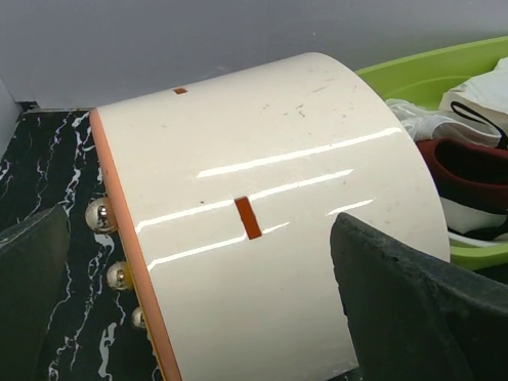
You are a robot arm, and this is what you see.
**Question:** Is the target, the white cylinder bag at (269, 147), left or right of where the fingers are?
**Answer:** Right.

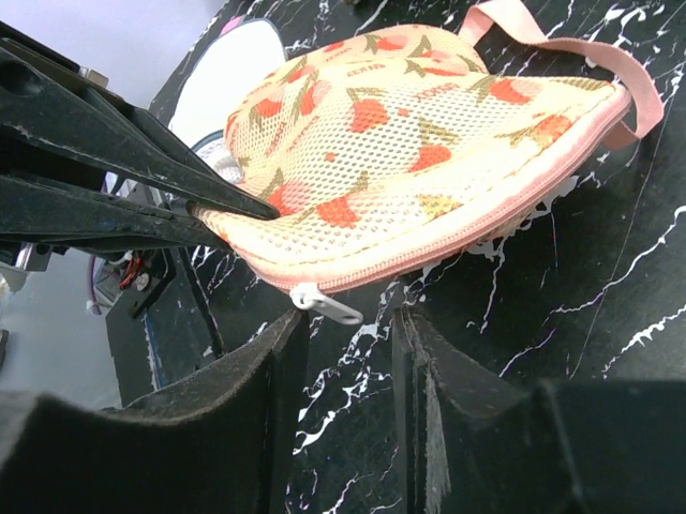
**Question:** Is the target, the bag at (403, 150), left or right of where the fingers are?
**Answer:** Right.

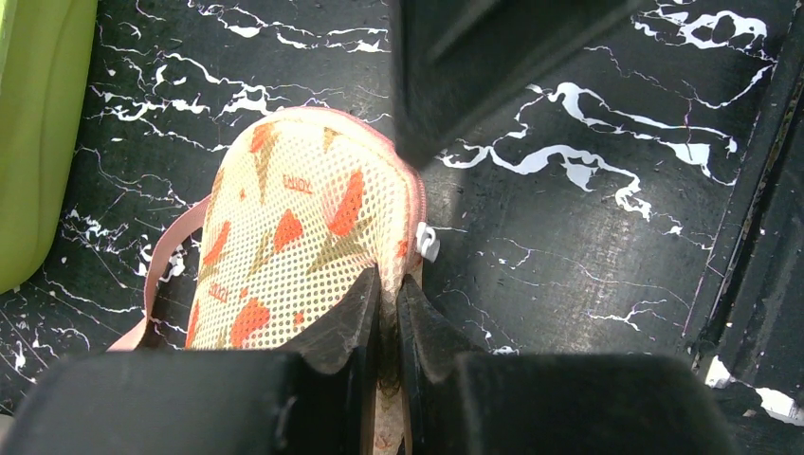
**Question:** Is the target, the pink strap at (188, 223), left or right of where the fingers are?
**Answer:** Left.

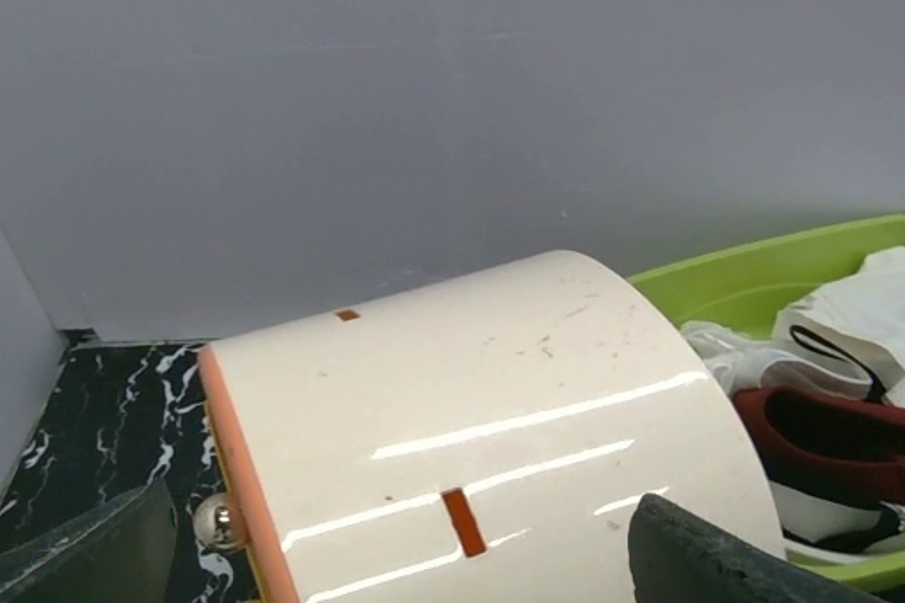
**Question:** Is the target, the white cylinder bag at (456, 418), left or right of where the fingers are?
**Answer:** Right.

